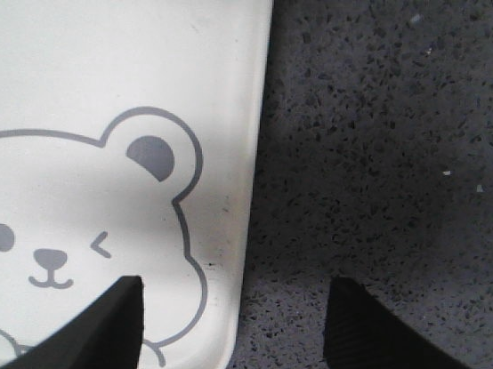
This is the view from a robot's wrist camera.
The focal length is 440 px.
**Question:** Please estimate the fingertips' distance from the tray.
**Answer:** The distance separating the tray from the fingertips is 8.2 centimeters.

